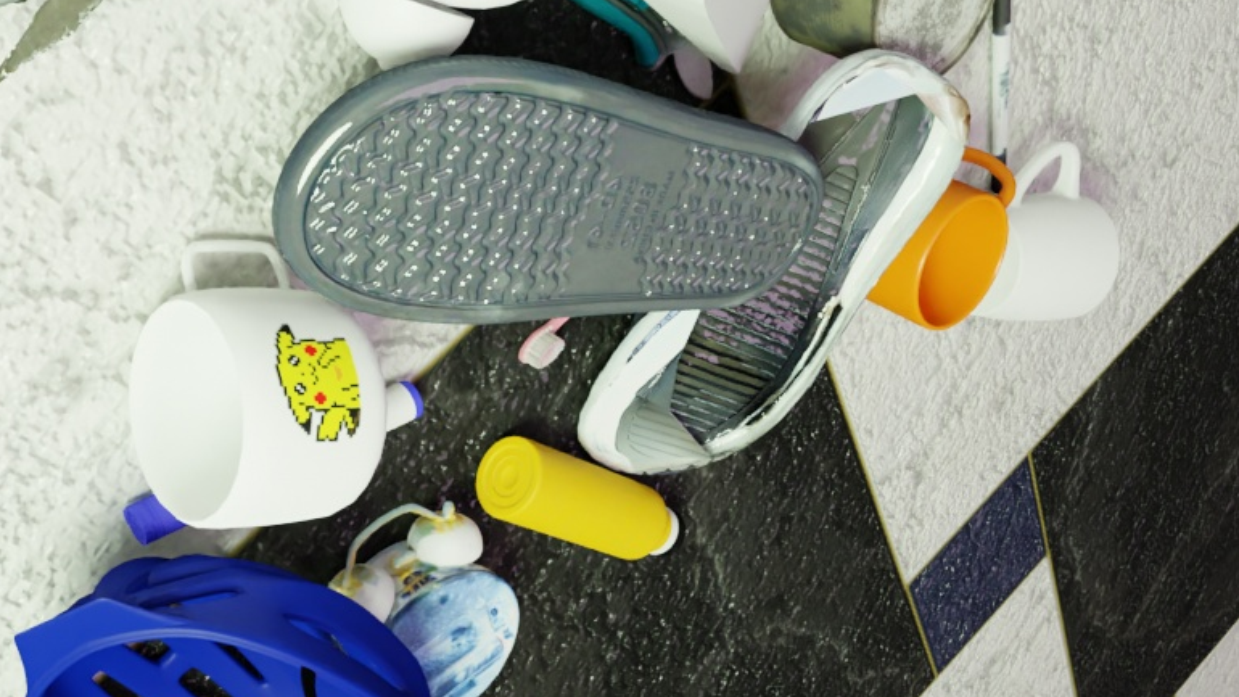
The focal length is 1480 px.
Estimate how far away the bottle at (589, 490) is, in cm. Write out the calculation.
Endpoints: (477, 467), (677, 539)
True span: about 11.5 cm
Span in the image = sqrt((677 - 477)^2 + (539 - 467)^2) = 213 px
Depth = focal length * true span / span in the image = 1480 * 11.5 / 213 = 79.9 cm
